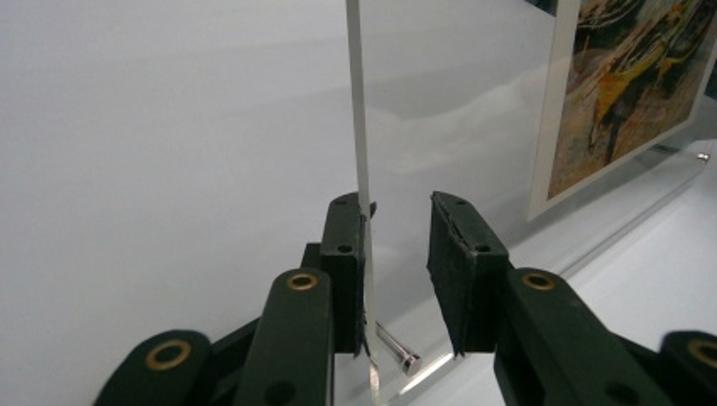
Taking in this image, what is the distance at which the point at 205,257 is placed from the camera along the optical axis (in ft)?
0.571

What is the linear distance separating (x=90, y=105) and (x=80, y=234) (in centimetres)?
10.4

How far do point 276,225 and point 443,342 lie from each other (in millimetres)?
101

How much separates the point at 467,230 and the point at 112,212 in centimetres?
17.6

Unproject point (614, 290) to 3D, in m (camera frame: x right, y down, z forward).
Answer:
(0.146, 0.049, 0.208)

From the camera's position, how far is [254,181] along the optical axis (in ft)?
0.697

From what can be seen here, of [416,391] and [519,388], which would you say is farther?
[416,391]

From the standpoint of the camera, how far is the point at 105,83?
0.245 meters

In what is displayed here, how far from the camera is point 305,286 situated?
0.070 meters

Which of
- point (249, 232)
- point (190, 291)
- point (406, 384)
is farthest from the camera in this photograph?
point (249, 232)

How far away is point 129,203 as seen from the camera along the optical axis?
18.6 centimetres

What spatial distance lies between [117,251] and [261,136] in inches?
4.30

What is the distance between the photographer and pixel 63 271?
6.16 inches

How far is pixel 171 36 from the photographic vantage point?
11.85 inches

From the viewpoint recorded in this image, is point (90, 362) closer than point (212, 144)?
Yes

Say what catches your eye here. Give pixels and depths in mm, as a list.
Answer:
- metal standoff (398, 351): 138 mm

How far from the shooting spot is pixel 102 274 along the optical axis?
159 millimetres

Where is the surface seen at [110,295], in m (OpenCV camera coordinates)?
(-0.105, 0.039, 0.154)
